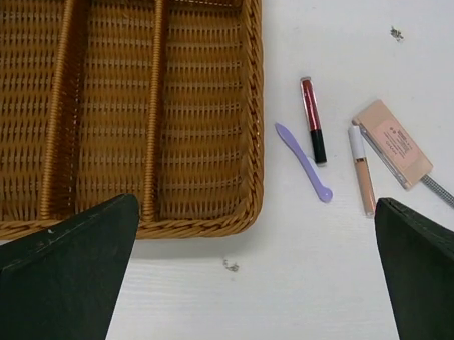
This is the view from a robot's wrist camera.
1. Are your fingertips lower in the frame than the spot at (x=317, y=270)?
no
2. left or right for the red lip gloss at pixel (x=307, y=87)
right
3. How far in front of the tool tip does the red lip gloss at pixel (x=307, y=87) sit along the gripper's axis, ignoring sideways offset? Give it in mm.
274 mm
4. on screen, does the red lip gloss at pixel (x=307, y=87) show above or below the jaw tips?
above
